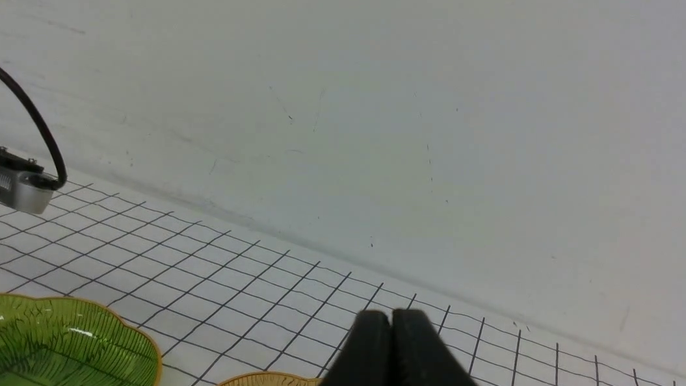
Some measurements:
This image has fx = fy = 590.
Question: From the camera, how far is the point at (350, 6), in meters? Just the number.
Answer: 0.745

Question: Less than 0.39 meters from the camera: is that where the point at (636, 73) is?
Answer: no

